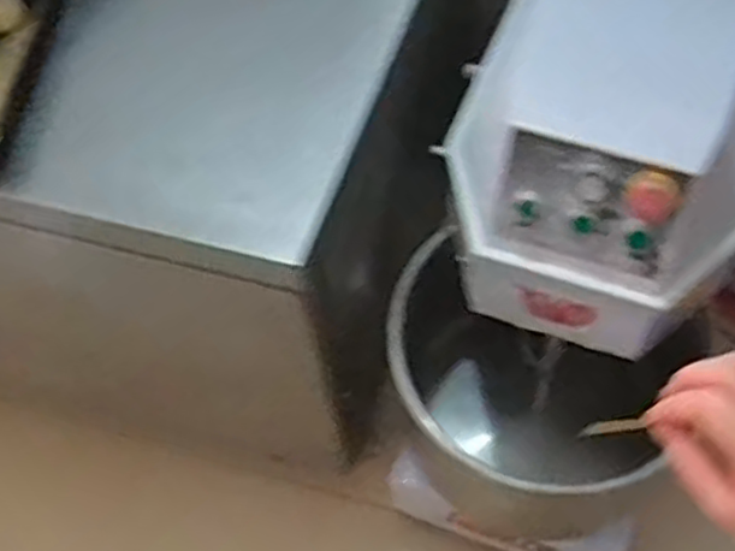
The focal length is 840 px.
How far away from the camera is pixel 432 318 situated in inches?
52.63

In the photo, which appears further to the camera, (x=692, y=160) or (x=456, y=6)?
(x=456, y=6)

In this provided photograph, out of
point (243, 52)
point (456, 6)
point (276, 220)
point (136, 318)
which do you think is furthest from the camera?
point (456, 6)

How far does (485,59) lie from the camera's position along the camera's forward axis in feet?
3.616

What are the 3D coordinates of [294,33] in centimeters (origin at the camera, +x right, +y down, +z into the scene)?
(-8.6, -28.6, 99.2)

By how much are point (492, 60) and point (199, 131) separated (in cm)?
40.1

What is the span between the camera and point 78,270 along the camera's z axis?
46.66 inches

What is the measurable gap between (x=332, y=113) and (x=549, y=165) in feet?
0.852

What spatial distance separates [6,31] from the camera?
3.290 ft

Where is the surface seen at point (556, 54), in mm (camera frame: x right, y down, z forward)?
(241, -282, 1048)

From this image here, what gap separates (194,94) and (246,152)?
3.68 inches

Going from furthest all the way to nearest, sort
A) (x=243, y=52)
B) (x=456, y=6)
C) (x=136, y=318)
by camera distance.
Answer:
(x=456, y=6) → (x=136, y=318) → (x=243, y=52)

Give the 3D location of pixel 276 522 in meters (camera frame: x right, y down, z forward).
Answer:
(-0.155, 0.425, 1.498)

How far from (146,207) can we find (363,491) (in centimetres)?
75.1

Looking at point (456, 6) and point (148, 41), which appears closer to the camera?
point (148, 41)

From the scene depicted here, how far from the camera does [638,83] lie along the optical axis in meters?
0.990

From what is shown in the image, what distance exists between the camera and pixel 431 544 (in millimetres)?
1409

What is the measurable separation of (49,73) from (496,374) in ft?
2.498

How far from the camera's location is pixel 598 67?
1.018 metres

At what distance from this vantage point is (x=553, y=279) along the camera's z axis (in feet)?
3.008

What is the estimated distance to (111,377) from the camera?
1374 mm

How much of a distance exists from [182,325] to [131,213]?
0.367 m

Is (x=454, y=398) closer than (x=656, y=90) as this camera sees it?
No
